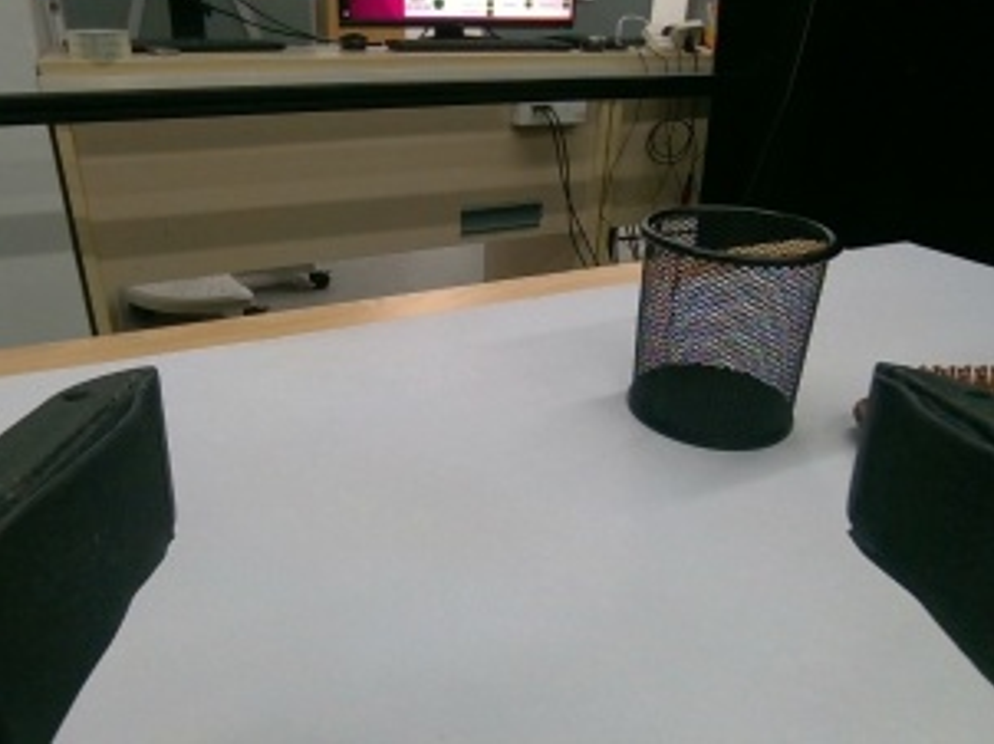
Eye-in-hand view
The breadth of the cup at pixel (735, 268) is about 0.08 m.
The cup at pixel (735, 268) lies at roughly 0.30 m from the camera.
